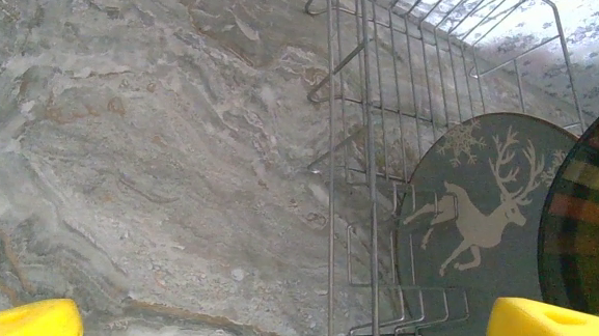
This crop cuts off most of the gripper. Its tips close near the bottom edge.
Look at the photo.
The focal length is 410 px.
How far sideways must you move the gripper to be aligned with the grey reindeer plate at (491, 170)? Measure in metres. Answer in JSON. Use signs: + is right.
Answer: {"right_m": 0.171}
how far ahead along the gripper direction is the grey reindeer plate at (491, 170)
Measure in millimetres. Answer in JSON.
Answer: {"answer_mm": 233}
